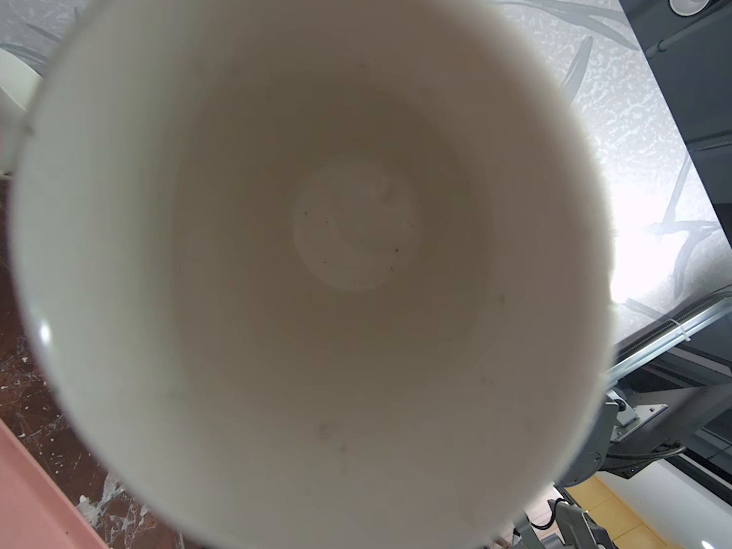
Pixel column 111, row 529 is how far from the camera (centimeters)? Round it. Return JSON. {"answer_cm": 25}
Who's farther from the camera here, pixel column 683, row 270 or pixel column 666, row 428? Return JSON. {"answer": "pixel column 683, row 270"}
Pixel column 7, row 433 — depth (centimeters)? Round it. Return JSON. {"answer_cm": 20}
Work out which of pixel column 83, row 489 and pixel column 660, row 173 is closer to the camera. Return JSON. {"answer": "pixel column 83, row 489"}
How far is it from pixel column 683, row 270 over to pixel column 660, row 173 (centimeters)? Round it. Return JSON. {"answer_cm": 20}
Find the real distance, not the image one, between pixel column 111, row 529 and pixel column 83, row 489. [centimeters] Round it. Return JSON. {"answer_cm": 4}
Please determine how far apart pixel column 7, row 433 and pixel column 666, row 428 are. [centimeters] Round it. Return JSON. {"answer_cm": 87}
